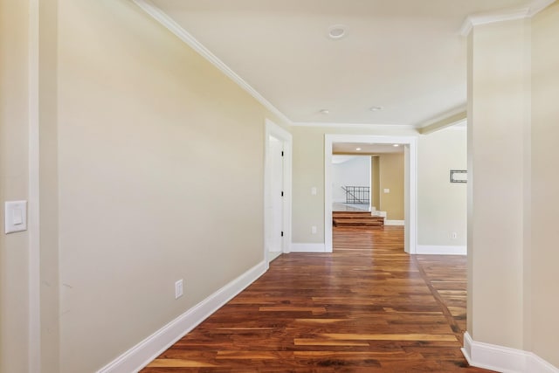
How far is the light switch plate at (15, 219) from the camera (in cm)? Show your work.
Opposite edges: (15, 200), (15, 232)
Physical size ≈ 12.5 cm
Size in pixels = 232 - 200 = 32 px
Focal length ≈ 250 px
Distance = focal length * physical size / size in pixels = 250 * 12.5 / 32 = 97.7 cm
